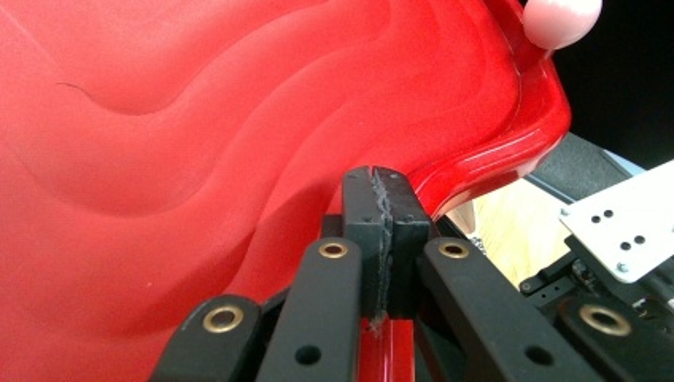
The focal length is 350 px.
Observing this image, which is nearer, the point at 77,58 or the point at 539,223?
the point at 77,58

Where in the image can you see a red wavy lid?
[197, 159]

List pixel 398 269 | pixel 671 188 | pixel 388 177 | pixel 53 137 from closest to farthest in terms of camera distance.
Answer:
pixel 398 269 → pixel 388 177 → pixel 53 137 → pixel 671 188

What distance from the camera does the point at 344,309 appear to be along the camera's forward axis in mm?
57

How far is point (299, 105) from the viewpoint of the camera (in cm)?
15.7

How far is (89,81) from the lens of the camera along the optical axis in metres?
0.139

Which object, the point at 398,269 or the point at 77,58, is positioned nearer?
the point at 398,269

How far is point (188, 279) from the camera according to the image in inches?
5.21

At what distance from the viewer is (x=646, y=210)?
7.03 inches

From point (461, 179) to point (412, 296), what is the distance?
60 millimetres

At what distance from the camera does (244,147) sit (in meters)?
0.148

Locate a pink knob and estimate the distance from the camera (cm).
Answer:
(560,19), 15.7 cm

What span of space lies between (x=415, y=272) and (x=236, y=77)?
0.119 metres

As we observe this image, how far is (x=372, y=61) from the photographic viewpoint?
17.4 centimetres

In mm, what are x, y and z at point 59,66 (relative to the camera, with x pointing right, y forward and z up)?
(-111, 137, 50)

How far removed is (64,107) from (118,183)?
0.122 feet

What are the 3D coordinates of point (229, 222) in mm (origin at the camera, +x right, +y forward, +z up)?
(-43, 140, -12)

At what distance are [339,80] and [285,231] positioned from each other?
0.078 m

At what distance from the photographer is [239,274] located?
13.1 cm
